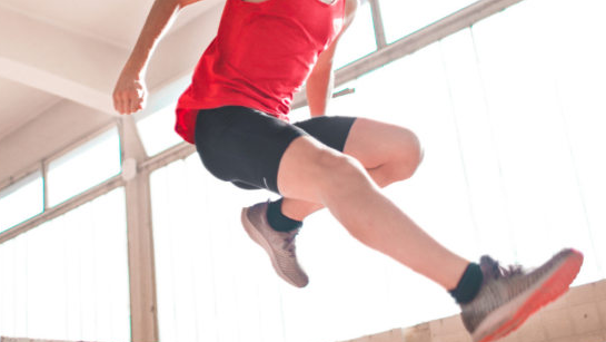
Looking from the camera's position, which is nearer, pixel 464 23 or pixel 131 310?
pixel 464 23

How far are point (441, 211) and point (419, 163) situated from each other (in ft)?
8.82

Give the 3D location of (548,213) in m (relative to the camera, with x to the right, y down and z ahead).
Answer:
(1.34, 0.23, 4.45)

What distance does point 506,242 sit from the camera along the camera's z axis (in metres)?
4.58

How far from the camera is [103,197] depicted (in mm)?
7254

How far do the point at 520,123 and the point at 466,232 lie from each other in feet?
2.33

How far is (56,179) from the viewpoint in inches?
309

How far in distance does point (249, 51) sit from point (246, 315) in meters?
3.99

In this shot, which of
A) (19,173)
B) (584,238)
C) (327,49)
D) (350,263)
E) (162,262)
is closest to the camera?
(327,49)

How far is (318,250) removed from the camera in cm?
546

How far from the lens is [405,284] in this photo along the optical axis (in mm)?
4988

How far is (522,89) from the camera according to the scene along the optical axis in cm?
470

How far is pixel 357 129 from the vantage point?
85.6 inches

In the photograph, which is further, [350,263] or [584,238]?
[350,263]

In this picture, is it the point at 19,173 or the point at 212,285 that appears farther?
the point at 19,173

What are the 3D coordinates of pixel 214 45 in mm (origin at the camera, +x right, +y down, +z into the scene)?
(-253, -357, 2189)

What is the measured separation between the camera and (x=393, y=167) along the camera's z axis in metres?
2.24

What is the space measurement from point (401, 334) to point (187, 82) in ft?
9.43

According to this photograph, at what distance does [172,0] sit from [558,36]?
319 centimetres

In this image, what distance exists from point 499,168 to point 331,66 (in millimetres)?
2320

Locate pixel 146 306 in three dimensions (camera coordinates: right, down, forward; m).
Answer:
(-1.35, 1.16, 6.62)

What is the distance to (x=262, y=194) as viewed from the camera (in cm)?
589

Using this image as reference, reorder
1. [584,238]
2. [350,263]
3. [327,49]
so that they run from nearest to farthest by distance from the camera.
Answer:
[327,49], [584,238], [350,263]
